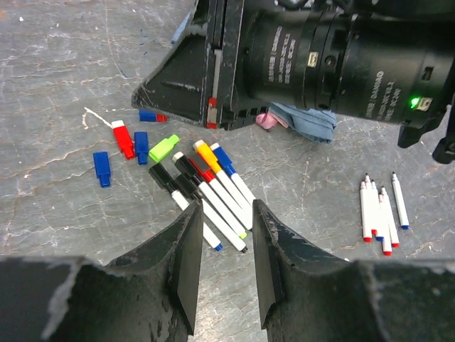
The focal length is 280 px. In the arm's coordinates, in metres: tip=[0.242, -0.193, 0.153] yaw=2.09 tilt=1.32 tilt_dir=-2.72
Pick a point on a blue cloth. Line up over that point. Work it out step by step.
Blue cloth: pixel (316, 125)
Going straight down, the gripper lands at: (174, 246)
Gap right in the picture ≈ 0.165 m
Gap up in the picture ≈ 0.157 m
Picture right, in the arm's axes = (cos(yaw), sin(yaw)) = (cos(2.09), sin(2.09)) = (-0.496, 0.868)
Picture up, in the arm's axes = (-sin(yaw), cos(yaw)) = (-0.868, -0.496)
Move = gap right · picture right + gap up · picture up = 0.165 · (-0.496, 0.868) + 0.157 · (-0.868, -0.496) = (-0.218, 0.065) m
New position = tip + move = (0.242, -0.193) + (-0.218, 0.065) = (0.024, -0.128) m
Distance to move = √((-0.218)² + 0.065²) = 0.227 m
Lined up to begin with (within 0.02 m)? 0.227 ≥ 0.02, so no
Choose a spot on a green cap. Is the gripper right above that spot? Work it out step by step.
Green cap: pixel (165, 146)
Going straight down, the gripper lands at: (174, 246)
Gap right in the picture ≈ -0.021 m
Gap up in the picture ≈ 0.097 m
Picture right, in the arm's axes = (cos(yaw), sin(yaw)) = (cos(2.09), sin(2.09)) = (-0.496, 0.868)
Picture up, in the arm's axes = (-sin(yaw), cos(yaw)) = (-0.868, -0.496)
Move = gap right · picture right + gap up · picture up = -0.021 · (-0.496, 0.868) + 0.097 · (-0.868, -0.496) = (-0.074, -0.066) m
New position = tip + move = (0.242, -0.193) + (-0.074, -0.066) = (0.168, -0.259) m
Distance to move = √((-0.074)² + (-0.066)²) = 0.099 m
Lined up (within 0.02 m)? 0.099 ≥ 0.02, so no
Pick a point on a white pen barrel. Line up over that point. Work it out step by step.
White pen barrel: pixel (206, 189)
Going straight down, the gripper lands at: (174, 246)
Gap right in the picture ≈ 0.026 m
Gap up in the picture ≈ 0.058 m
Picture right, in the arm's axes = (cos(yaw), sin(yaw)) = (cos(2.09), sin(2.09)) = (-0.496, 0.868)
Picture up, in the arm's axes = (-sin(yaw), cos(yaw)) = (-0.868, -0.496)
Move = gap right · picture right + gap up · picture up = 0.026 · (-0.496, 0.868) + 0.058 · (-0.868, -0.496) = (-0.063, -0.006) m
New position = tip + move = (0.242, -0.193) + (-0.063, -0.006) = (0.179, -0.199) m
Distance to move = √((-0.063)² + (-0.006)²) = 0.063 m
Lined up to begin with (within 0.02 m)? 0.063 ≥ 0.02, so no
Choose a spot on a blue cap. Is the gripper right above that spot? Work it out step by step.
Blue cap: pixel (100, 157)
Going straight down, the gripper lands at: (174, 246)
Gap right in the picture ≈ -0.079 m
Gap up in the picture ≈ 0.075 m
Picture right, in the arm's axes = (cos(yaw), sin(yaw)) = (cos(2.09), sin(2.09)) = (-0.496, 0.868)
Picture up, in the arm's axes = (-sin(yaw), cos(yaw)) = (-0.868, -0.496)
Move = gap right · picture right + gap up · picture up = -0.079 · (-0.496, 0.868) + 0.075 · (-0.868, -0.496) = (-0.026, -0.106) m
New position = tip + move = (0.242, -0.193) + (-0.026, -0.106) = (0.216, -0.299) m
Distance to move = √((-0.026)² + (-0.106)²) = 0.109 m
Lined up (within 0.02 m)? 0.109 ≥ 0.02, so no
